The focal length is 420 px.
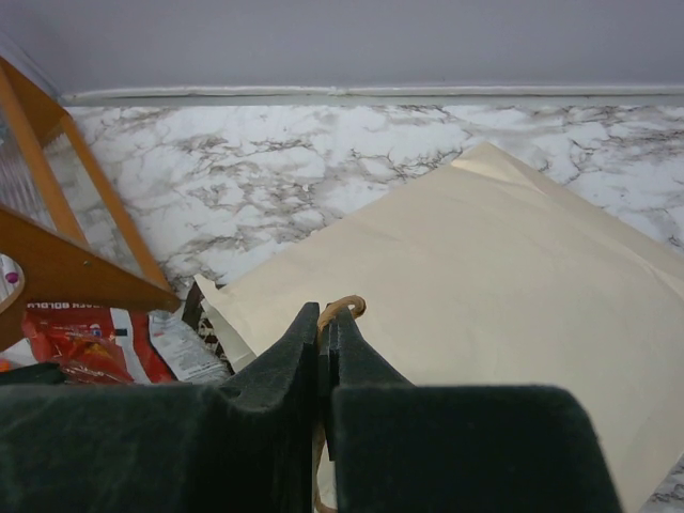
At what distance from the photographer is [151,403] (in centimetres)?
3.3

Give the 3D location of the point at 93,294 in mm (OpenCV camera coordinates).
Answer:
(-266, 38, 442)

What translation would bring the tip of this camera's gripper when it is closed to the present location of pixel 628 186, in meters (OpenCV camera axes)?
(0.322, -0.098, 0.311)

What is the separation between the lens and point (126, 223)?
0.610m

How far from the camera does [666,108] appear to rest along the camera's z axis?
486mm

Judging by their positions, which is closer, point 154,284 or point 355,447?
point 355,447

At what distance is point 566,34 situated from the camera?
1.580 feet

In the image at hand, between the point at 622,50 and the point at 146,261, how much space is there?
2.117 feet

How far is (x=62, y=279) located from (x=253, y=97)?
1.337 ft

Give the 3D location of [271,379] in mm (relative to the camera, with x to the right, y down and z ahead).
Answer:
(-14, 23, 80)

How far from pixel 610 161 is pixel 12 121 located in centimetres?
74.9

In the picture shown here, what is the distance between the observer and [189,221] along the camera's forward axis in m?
0.605

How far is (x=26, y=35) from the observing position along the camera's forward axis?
70.5 cm

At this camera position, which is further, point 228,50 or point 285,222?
point 228,50

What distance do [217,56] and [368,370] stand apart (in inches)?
26.86

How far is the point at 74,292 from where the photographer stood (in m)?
0.425

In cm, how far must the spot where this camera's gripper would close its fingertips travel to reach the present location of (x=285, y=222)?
42.2

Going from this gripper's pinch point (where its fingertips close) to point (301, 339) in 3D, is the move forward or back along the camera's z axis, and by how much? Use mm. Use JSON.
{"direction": "back", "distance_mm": 44}

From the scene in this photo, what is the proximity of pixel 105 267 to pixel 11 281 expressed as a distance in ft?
0.308

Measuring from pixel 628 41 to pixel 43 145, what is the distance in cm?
92.0

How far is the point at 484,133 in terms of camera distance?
53.6cm

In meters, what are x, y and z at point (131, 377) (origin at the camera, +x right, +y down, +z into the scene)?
(-0.213, 0.120, 0.420)

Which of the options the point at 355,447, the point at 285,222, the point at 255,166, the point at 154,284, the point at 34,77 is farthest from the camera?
the point at 34,77

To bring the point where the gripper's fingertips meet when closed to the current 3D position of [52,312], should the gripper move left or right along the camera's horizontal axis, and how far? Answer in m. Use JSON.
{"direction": "left", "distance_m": 0.286}

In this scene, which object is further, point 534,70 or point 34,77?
point 34,77

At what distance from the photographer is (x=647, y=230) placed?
0.437m

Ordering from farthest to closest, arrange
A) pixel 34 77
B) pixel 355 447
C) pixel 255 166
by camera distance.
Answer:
pixel 34 77 → pixel 255 166 → pixel 355 447
